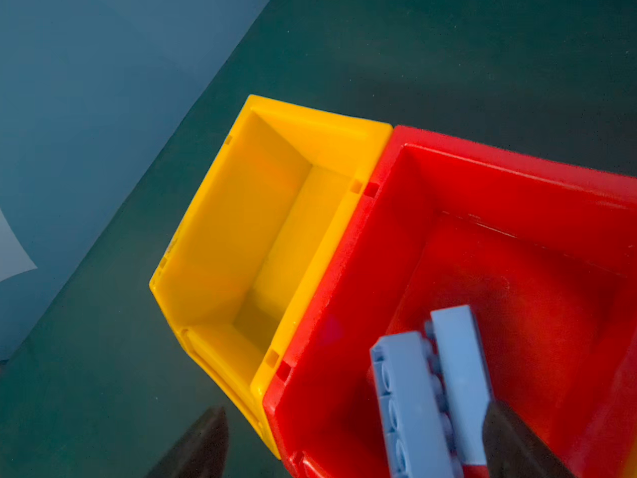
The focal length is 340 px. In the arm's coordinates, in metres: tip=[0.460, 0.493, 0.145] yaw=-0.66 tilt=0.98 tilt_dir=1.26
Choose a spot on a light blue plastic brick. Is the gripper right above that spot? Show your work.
Light blue plastic brick: at (426, 468)
Where the gripper would land: (411, 415)
Error right in the picture ≈ 0.004 m
Error up in the picture ≈ -0.020 m
Picture right, in the arm's axes = (cos(yaw), sin(yaw)) = (cos(-0.66), sin(-0.66)) = (0.790, -0.613)
Picture up, in the arm's axes = (-sin(yaw), cos(yaw)) = (0.613, 0.790)
Move = error right × picture right + error up × picture up = 0.004 × (0.790, -0.613) + (-0.020) × (0.613, 0.790) = (-0.009, -0.018) m
New position = tip + move = (0.460, 0.493) + (-0.009, -0.018) = (0.451, 0.475) m
Distance to move = √((-0.009)² + (-0.018)²) = 0.02012 m
Lined up (within 0.02 m)? 0.02012 ≥ 0.02, so no
